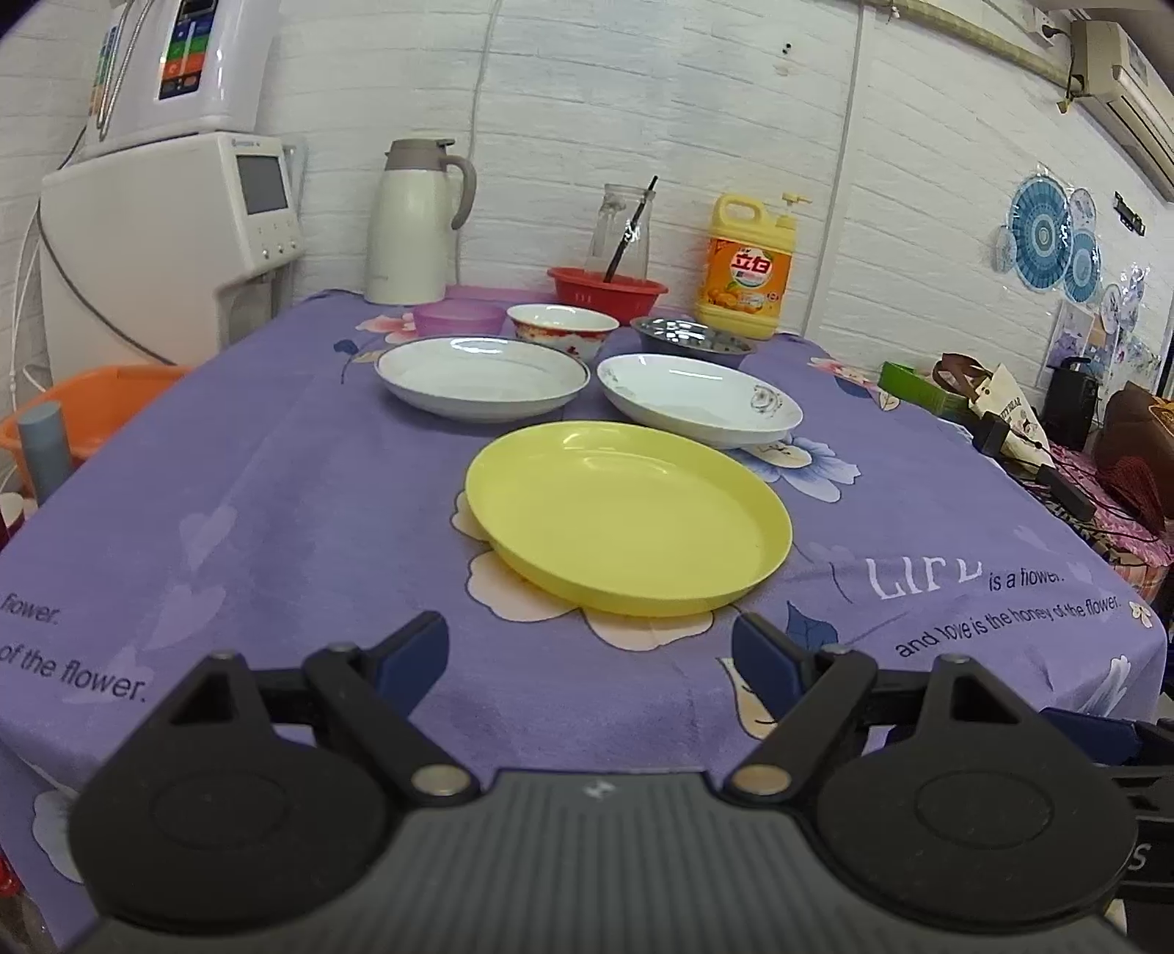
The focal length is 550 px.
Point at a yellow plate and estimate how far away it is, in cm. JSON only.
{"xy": [617, 518], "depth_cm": 31.2}
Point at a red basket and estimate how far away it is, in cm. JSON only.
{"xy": [625, 299], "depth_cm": 75.1}
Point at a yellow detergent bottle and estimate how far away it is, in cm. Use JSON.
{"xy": [748, 263], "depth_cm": 82.1}
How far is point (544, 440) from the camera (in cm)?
35.3
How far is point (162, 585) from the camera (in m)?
0.19
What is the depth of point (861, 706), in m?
0.08
